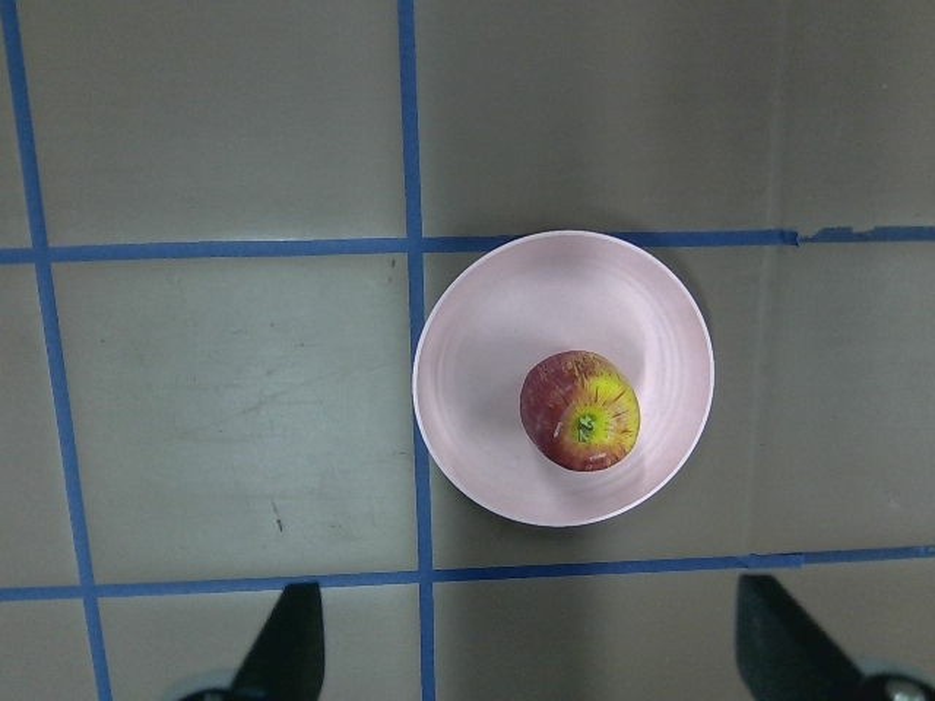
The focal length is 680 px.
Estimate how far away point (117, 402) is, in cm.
46.0
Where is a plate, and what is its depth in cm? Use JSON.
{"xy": [550, 292], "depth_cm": 45.6}
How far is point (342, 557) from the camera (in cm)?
49.1
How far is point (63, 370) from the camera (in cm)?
45.4
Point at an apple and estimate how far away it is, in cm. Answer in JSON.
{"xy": [579, 408], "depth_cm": 40.4}
